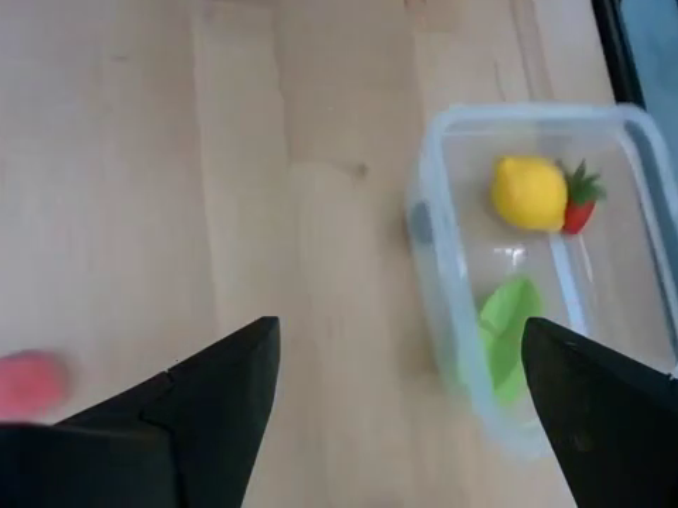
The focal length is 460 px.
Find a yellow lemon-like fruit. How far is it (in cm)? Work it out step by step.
Pixel: (530, 192)
Edge pixels: (491, 186), (567, 198)
Apparent size = sqrt((567 - 491)**2 + (198 - 186)**2) = 77 px
Physical size ~ 4.9 cm
Depth = focal length * physical size / apparent size = 460 * 4.9 / 77 = 29.3 cm
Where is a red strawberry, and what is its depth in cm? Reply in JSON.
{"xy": [586, 189], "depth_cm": 29.8}
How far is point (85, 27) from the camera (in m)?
0.238
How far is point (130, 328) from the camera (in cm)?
21.7
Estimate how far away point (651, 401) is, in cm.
6.4
